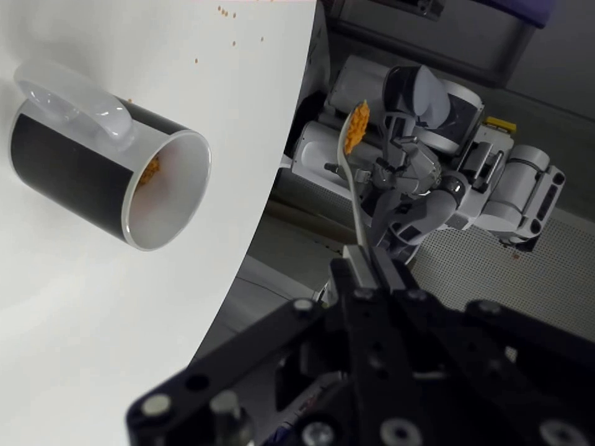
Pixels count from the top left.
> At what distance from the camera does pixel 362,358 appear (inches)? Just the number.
3.6
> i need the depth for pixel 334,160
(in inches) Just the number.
73.2
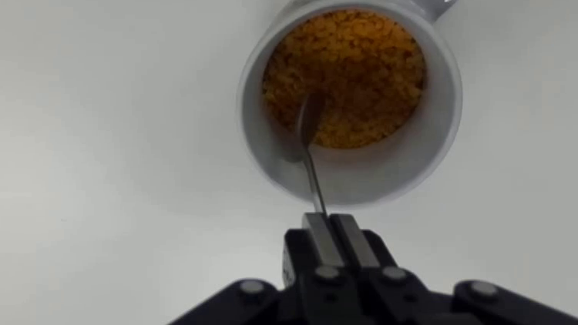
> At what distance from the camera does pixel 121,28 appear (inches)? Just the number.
12.2
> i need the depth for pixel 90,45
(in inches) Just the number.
12.4
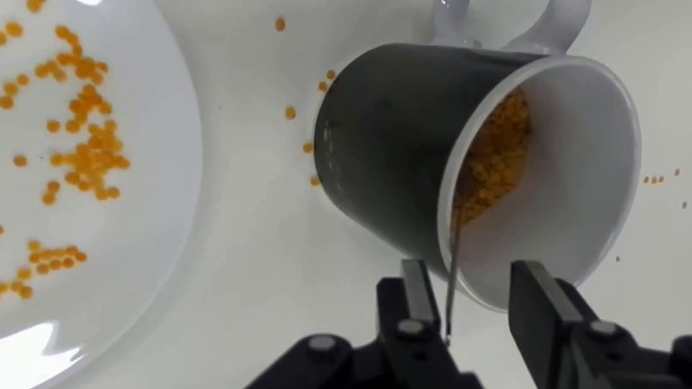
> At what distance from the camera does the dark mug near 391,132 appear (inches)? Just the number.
8.1
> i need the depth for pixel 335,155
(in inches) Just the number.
9.5
